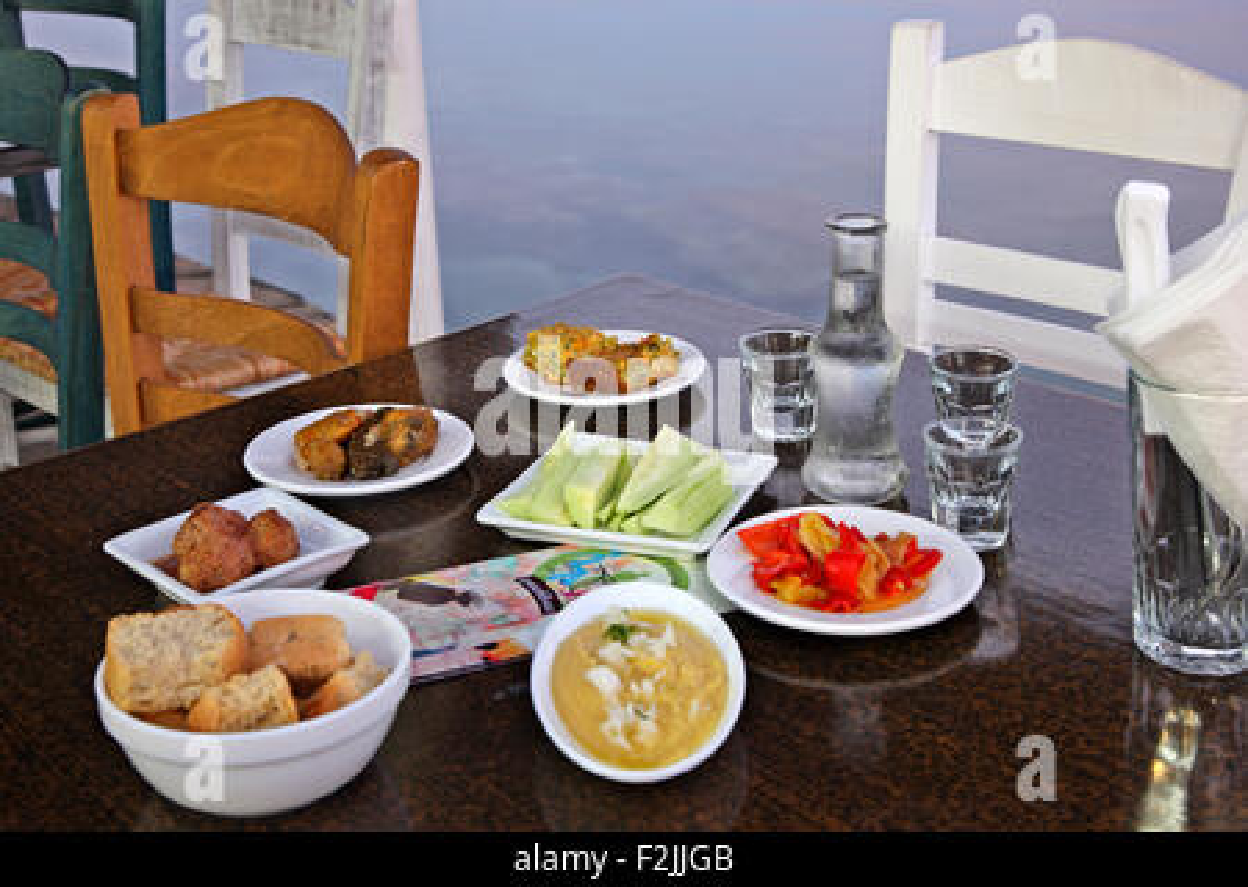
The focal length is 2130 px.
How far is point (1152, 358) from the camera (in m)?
1.00
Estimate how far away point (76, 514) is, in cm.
126.8
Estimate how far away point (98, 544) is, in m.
1.22
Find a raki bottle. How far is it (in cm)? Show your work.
Location: (855, 375)
Edge pixels: (855, 503), (858, 214)
Size in the image = sqrt((858 - 855)^2 + (503 - 214)^2) = 289 px
True size ≈ 16.9 cm
Distance = focal length * true size / size in the image = 2130 * 16.9 / 289 = 124.6 cm
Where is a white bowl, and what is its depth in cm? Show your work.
Location: (281, 747)
Edge pixels: (153, 785), (409, 652)
Size in the image = sqrt((409 - 153)^2 + (785 - 652)^2) = 288 px
True size ≈ 12.9 cm
Distance = focal length * true size / size in the image = 2130 * 12.9 / 288 = 95.4 cm
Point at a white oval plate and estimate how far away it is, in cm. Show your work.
Location: (883, 622)
Edge pixels: (711, 577), (983, 575)
Size in the image = sqrt((983 - 711)^2 + (577 - 575)^2) = 272 px
True size ≈ 14.4 cm
Distance = focal length * true size / size in the image = 2130 * 14.4 / 272 = 112.8 cm
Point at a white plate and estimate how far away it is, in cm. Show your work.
Location: (625, 541)
Edge pixels: (478, 522), (769, 475)
Size in the image = sqrt((769 - 478)^2 + (522 - 475)^2) = 295 px
True size ≈ 17.7 cm
Distance = focal length * true size / size in the image = 2130 * 17.7 / 295 = 127.8 cm
